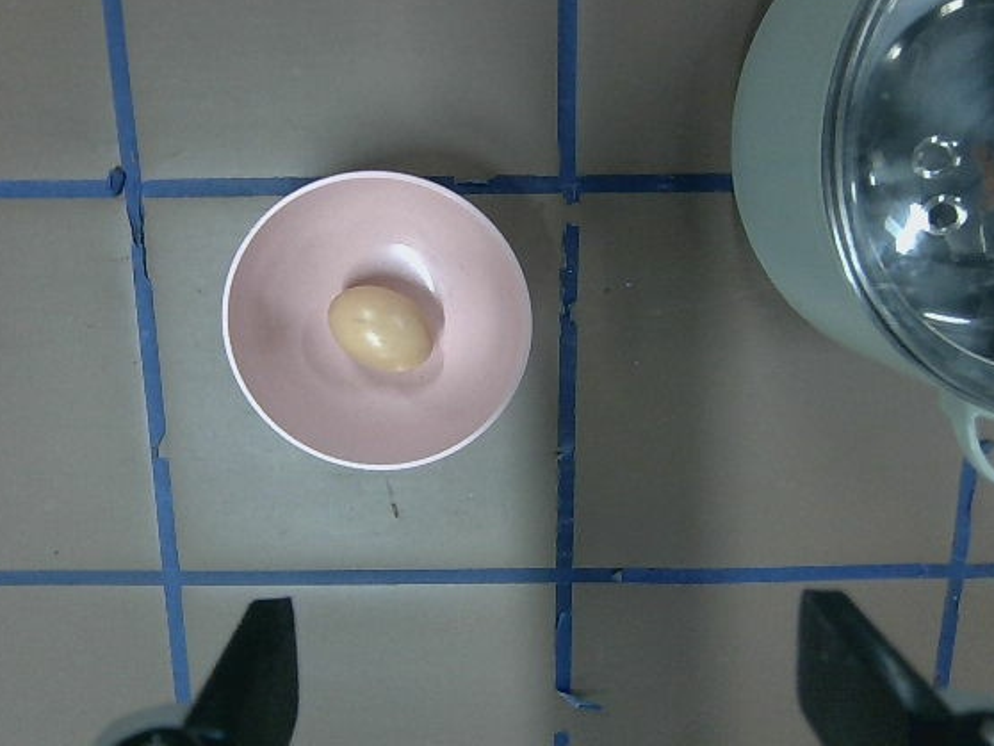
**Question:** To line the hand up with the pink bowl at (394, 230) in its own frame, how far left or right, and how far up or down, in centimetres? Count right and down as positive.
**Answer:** (-5.7, -7.6)

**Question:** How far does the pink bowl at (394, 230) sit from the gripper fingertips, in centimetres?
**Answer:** 30.9

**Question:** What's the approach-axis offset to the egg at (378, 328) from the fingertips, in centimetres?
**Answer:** 27.2

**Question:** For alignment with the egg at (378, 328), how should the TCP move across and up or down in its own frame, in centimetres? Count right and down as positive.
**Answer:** (-6.4, -2.5)

